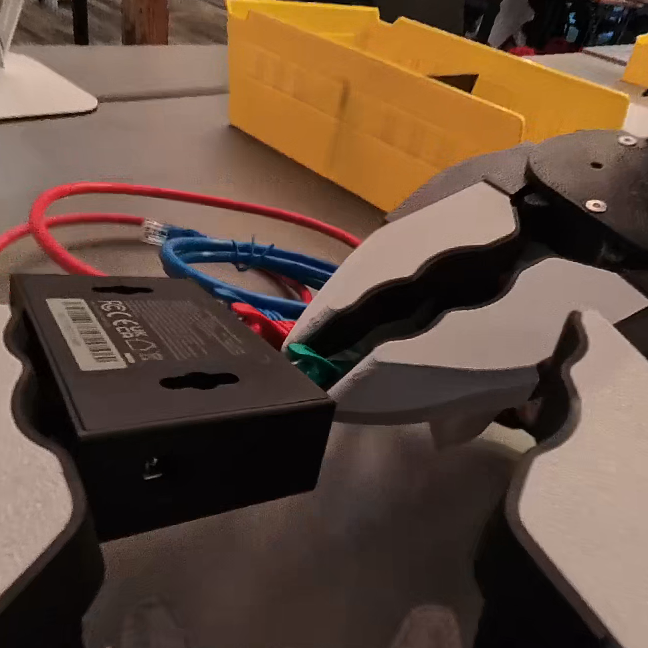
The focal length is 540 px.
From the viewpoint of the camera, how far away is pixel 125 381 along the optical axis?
0.103m

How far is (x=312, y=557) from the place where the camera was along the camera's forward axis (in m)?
0.186

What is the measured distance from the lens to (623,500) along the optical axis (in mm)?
76

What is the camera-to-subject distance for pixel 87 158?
0.387 m

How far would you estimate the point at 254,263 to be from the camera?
29.9 cm

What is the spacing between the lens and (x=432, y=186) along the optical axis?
0.183 metres

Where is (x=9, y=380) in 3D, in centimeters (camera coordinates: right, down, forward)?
(-5.5, 1.0, 9.0)

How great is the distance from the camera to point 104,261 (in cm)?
29.2

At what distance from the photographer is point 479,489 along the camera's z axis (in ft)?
0.748

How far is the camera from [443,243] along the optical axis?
0.164 m

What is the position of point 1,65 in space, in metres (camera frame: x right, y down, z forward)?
(-0.293, -0.232, 0.471)
